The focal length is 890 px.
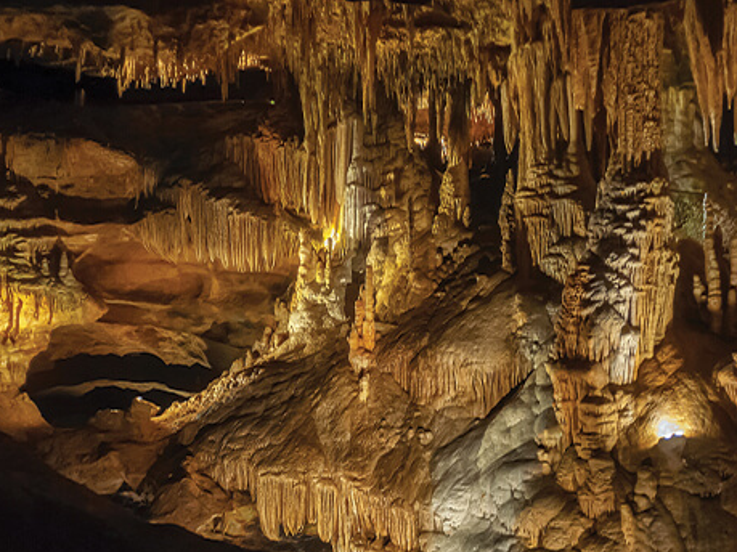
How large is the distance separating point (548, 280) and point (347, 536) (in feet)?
12.9

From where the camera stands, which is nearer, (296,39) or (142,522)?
(142,522)

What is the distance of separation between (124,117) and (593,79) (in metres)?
8.31

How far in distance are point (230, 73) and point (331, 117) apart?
2.46 m

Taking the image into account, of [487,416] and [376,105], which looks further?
[376,105]

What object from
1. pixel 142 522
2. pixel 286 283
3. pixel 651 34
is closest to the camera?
pixel 142 522

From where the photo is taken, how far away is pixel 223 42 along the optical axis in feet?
34.2

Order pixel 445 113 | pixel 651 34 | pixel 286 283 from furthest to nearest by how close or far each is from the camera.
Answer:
pixel 286 283, pixel 445 113, pixel 651 34

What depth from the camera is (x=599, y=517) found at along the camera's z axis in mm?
8336

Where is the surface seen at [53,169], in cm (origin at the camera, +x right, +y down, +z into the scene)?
(-506, -172, 1439)

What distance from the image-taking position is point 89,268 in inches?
638

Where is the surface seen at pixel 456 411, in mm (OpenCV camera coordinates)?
(1059, 1626, 10585)

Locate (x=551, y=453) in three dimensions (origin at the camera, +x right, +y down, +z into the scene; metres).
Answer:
(1.84, 1.79, 8.87)

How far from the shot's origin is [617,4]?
8.59m

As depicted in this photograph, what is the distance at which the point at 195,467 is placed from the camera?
39.6 feet

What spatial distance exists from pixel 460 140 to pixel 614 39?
3.06m

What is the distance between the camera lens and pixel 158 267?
656 inches

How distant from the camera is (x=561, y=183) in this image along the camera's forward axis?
35.4ft

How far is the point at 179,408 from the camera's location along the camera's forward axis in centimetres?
1412

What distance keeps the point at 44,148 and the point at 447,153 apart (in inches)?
250

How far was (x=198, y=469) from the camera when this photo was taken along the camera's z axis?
12.1 meters

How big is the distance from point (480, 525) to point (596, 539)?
1.45m

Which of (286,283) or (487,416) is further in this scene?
(286,283)
